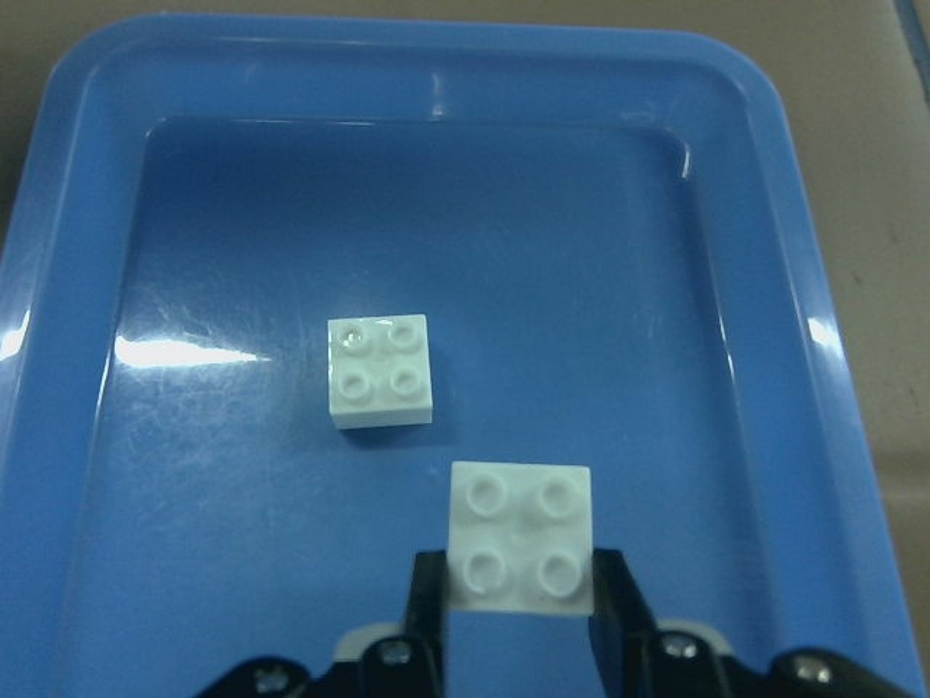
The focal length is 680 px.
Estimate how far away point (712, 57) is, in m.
0.261
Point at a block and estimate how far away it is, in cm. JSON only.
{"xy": [520, 546], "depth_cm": 14.8}
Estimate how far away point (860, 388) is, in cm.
24.9
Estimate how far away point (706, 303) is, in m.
0.254
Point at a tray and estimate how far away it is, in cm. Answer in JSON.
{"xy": [576, 195], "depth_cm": 26.8}
